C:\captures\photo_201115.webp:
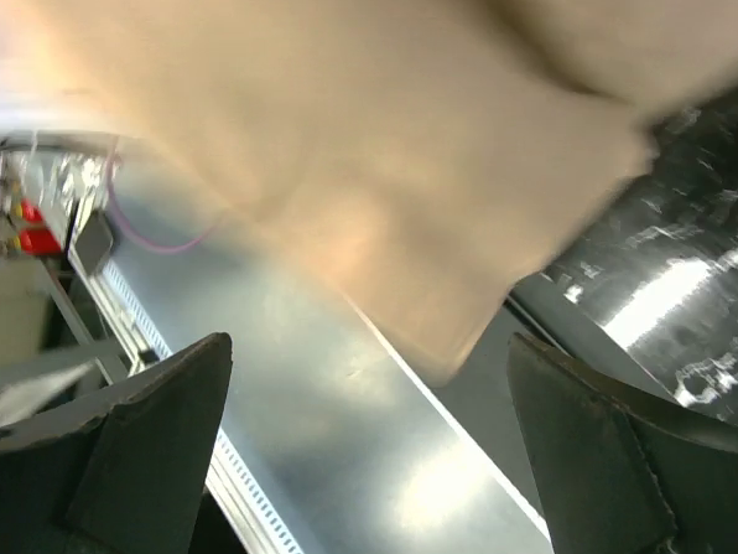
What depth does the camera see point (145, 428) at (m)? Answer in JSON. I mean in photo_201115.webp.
{"value_m": 0.094}
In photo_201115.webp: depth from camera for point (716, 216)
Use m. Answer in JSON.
{"value_m": 0.317}
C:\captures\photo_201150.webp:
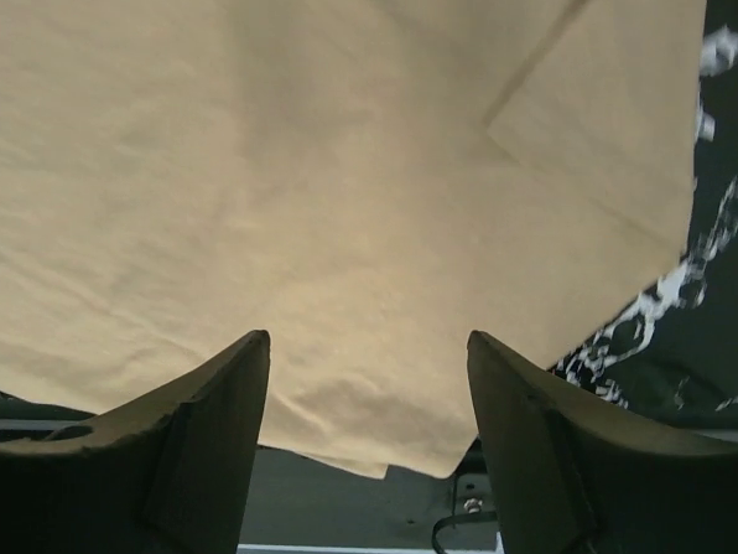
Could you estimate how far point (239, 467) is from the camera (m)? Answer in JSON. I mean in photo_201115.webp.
{"value_m": 0.704}
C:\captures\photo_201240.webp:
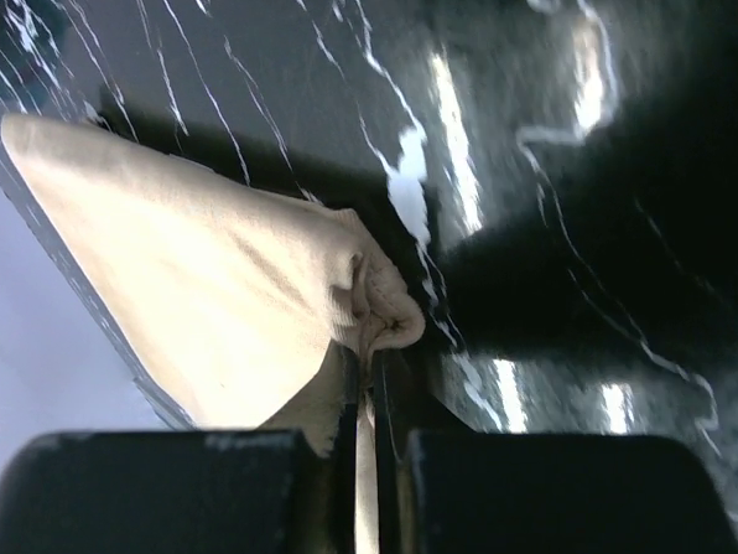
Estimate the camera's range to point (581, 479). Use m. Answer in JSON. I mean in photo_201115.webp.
{"value_m": 0.097}
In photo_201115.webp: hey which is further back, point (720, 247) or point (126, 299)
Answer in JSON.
{"value": "point (126, 299)"}
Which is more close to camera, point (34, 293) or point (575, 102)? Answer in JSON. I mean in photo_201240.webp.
{"value": "point (575, 102)"}
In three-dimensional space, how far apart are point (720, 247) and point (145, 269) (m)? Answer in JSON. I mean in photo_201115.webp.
{"value_m": 0.755}
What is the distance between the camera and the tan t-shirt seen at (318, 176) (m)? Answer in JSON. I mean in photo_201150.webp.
{"value_m": 0.242}
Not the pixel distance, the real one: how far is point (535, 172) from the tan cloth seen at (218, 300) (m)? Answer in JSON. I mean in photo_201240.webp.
{"value_m": 0.140}
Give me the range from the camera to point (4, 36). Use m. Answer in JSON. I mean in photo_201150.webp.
{"value_m": 0.217}
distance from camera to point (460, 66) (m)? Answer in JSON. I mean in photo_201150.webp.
{"value_m": 0.212}
